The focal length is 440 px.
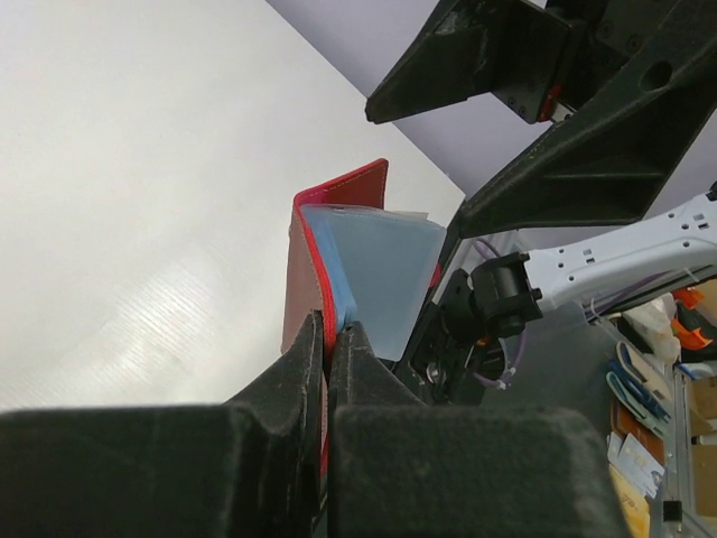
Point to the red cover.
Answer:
(300, 281)

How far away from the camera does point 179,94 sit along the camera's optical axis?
0.542 meters

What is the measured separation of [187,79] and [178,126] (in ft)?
0.279

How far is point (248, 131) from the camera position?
57.5 cm

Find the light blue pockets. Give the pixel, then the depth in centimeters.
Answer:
[381, 269], 20.5 centimeters

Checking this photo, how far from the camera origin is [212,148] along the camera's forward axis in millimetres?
533

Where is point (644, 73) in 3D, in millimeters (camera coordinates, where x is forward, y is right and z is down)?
(141, 92, -65)

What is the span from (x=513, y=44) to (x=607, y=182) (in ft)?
0.319

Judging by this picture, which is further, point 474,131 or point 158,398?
point 474,131

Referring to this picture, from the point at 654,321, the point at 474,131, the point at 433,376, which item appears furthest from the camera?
the point at 654,321

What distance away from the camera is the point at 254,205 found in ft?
1.738

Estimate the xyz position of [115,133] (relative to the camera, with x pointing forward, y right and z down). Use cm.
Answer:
(47.3, -26.7, -15.3)

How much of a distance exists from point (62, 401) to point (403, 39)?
2.190 feet

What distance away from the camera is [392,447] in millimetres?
31

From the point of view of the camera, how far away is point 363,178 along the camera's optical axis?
0.214 m

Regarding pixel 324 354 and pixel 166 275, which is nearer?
pixel 324 354

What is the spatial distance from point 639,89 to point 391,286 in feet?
0.399

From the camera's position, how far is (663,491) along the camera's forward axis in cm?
69.9

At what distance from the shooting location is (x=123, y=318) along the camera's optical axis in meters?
0.397
